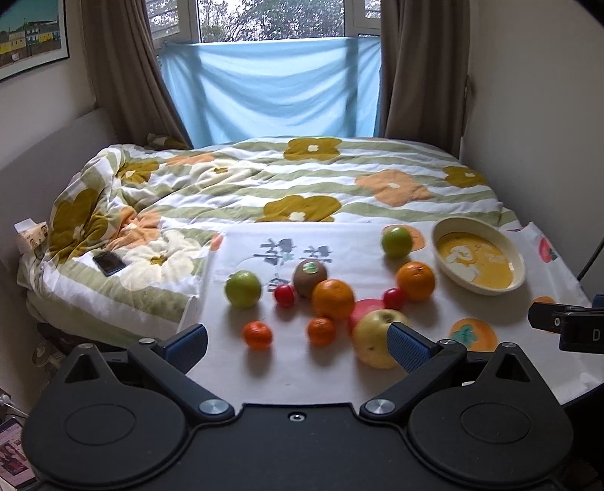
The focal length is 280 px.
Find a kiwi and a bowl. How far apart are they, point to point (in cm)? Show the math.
Kiwi: at (309, 273), depth ≈ 39.7 cm
Bowl: at (456, 224), depth ≈ 49.4 cm
Difference in the image plane ≈ 31.3 cm
Depth difference = 49.4 − 39.7 = 9.7 cm
Straight-line distance = √(difference in the image plane² + depth difference²) = √(31.3² + 9.7²) = 32.8 cm
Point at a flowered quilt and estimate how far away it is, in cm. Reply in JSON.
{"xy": [151, 207], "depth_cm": 100.4}
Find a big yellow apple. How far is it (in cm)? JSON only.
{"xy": [370, 346], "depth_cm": 29.7}
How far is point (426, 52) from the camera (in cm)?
108.3
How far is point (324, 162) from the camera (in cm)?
117.7
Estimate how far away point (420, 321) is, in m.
0.37
